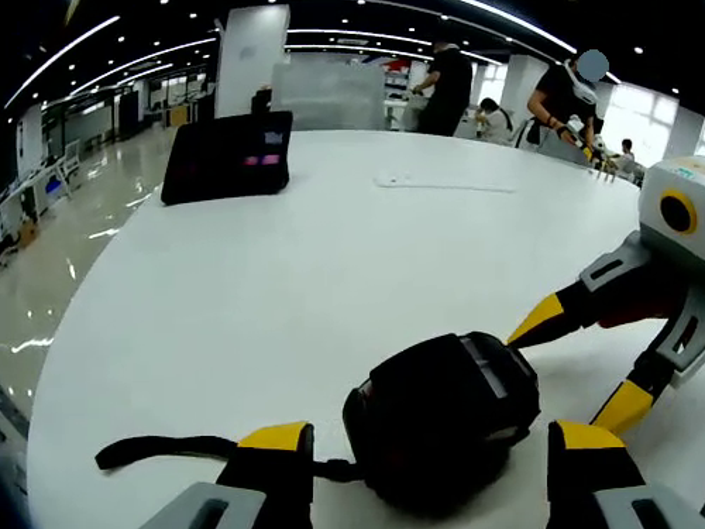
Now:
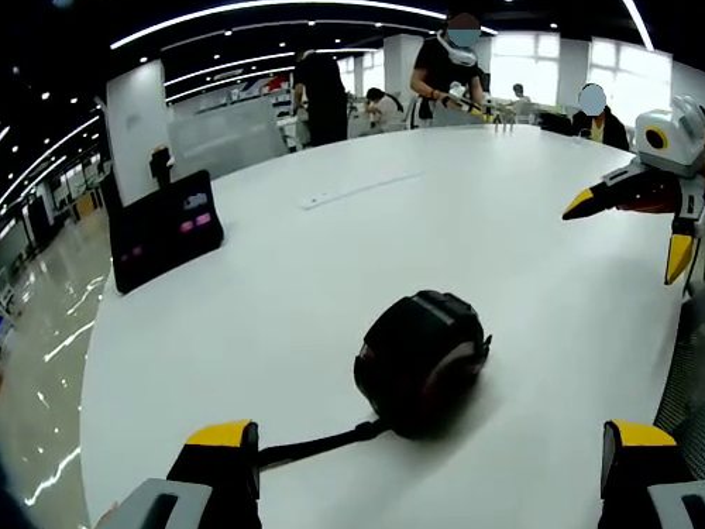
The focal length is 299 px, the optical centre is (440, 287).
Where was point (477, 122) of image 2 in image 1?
[581, 162]
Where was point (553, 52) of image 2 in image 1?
[668, 118]
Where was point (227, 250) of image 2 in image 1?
[284, 199]
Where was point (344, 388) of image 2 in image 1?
[336, 405]
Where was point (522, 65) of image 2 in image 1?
[636, 122]
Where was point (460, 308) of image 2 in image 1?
[519, 377]
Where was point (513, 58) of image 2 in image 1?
[630, 112]
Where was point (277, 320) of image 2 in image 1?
[297, 292]
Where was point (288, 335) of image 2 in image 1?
[302, 313]
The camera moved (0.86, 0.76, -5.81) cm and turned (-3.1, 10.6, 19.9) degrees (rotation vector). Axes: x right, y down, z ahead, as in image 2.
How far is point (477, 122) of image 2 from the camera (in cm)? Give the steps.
Match in image 1: (581, 162)
Lens distortion: too large to triangulate
Depth: about 151.1 cm
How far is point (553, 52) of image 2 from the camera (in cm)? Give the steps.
Match in image 1: (668, 118)
Lens distortion: too large to triangulate
Depth: about 390.9 cm
